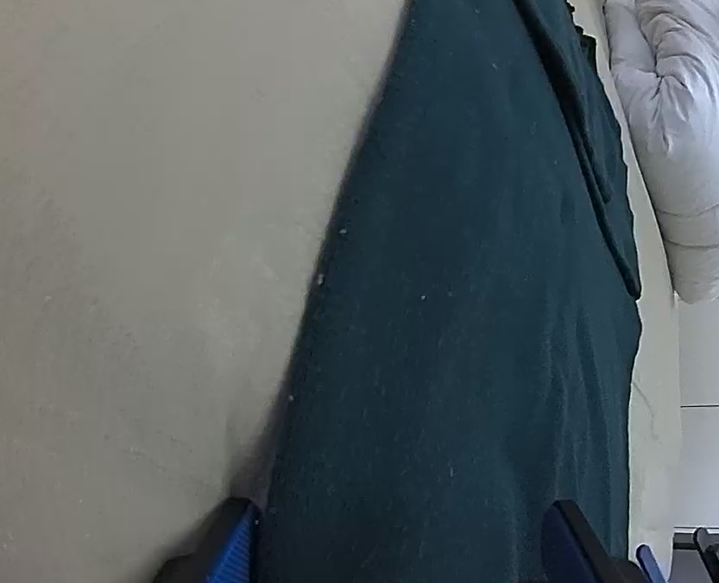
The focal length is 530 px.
the spot at (x=340, y=121) z-depth: 134 millimeters
real distance the spot at (x=666, y=201) to the spot at (x=154, y=265): 915 millimeters
more distant: the spot at (x=633, y=134) or the spot at (x=154, y=265): the spot at (x=633, y=134)
the spot at (x=441, y=76) or the spot at (x=527, y=64) farther away: the spot at (x=527, y=64)
distance from camera to the spot at (x=502, y=103): 225 millimeters
